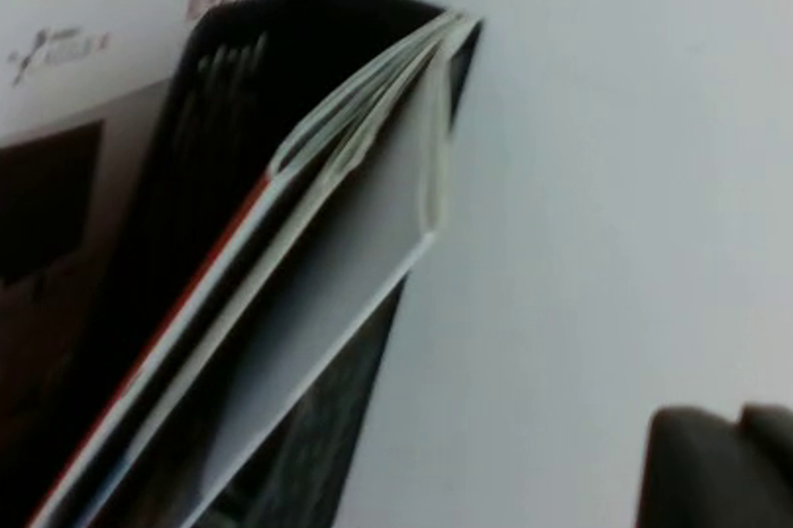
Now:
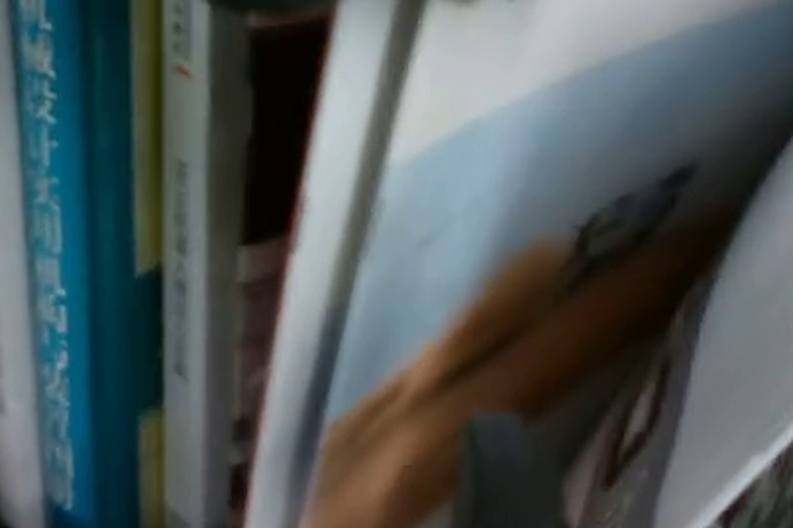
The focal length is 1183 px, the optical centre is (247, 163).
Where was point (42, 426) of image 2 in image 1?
out of view
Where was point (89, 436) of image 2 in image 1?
out of view
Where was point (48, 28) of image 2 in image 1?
out of view
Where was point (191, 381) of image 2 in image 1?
out of view
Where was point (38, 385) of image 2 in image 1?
out of view
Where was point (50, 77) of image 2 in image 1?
out of view
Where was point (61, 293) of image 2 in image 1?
out of view
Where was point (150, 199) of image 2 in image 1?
out of view
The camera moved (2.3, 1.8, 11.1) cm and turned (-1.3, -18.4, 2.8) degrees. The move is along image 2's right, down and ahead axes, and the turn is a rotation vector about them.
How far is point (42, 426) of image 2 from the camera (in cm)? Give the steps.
Same point in image 1: out of view, so can't triangulate
Depth by eye ≈ 33.9 cm
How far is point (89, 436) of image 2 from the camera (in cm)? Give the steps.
Same point in image 1: out of view, so can't triangulate
Depth by eye ≈ 33.0 cm
